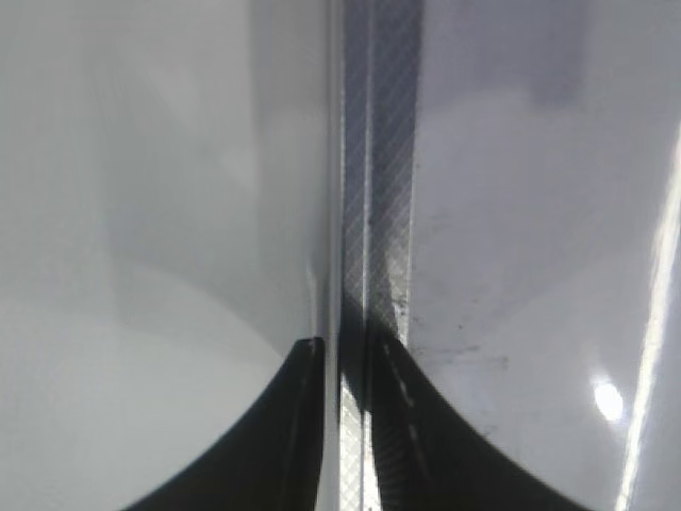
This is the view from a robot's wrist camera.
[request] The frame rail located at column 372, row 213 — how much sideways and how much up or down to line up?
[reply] Right 0.5 cm / up 3.7 cm
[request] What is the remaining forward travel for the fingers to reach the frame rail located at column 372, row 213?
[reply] 0.6 cm
